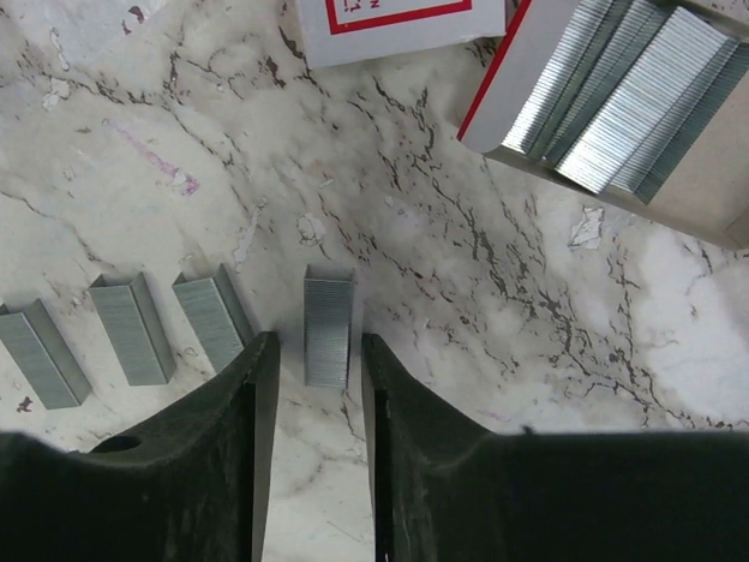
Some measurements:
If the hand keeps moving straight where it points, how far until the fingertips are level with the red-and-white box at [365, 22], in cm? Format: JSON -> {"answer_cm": 1.9}
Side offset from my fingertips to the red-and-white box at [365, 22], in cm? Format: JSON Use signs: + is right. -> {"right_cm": 1.0}
